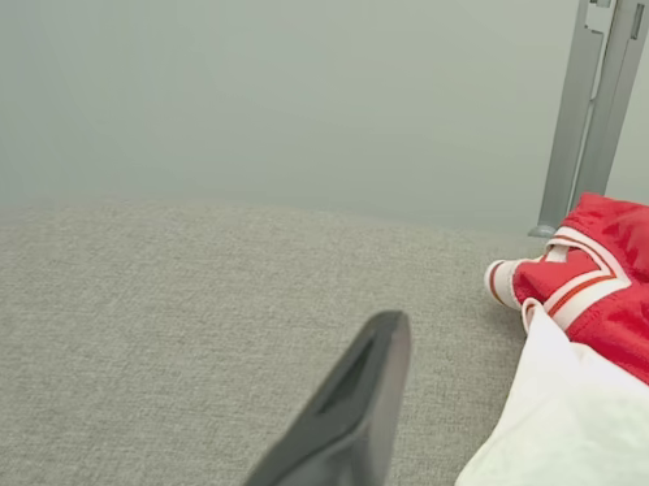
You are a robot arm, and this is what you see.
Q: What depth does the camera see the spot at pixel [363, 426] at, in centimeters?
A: It's 8.3 cm away.
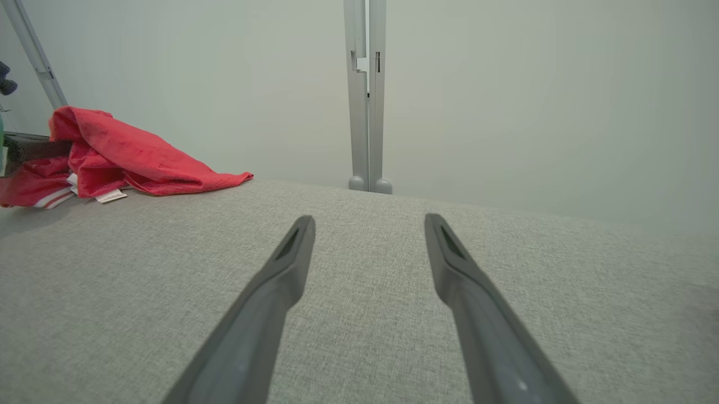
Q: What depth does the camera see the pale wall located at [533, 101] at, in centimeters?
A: It's 47.3 cm away.
